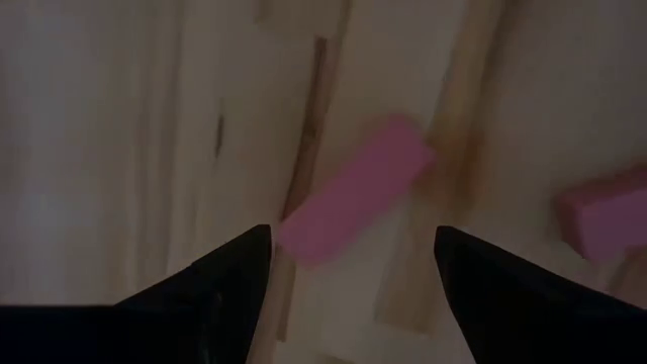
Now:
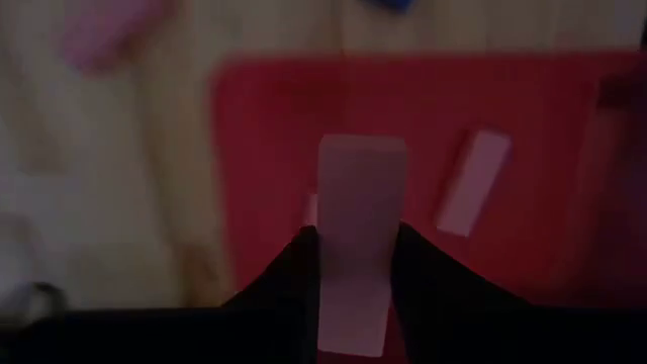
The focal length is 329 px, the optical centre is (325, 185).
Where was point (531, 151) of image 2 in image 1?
out of view
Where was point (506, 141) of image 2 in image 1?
out of view
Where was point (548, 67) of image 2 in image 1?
out of view
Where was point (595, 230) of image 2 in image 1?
out of view
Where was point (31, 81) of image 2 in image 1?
[480, 224]
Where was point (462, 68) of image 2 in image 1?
out of view
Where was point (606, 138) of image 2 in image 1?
out of view
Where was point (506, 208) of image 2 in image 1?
out of view
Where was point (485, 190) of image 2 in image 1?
out of view
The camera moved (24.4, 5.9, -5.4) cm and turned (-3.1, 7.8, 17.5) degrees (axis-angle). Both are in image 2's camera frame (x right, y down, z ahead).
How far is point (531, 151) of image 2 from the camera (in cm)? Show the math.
In image 1: out of view, so can't triangulate
Depth by eye ≈ 24.6 cm
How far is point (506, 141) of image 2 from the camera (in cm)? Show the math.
In image 1: out of view, so can't triangulate
Depth by eye ≈ 23.7 cm
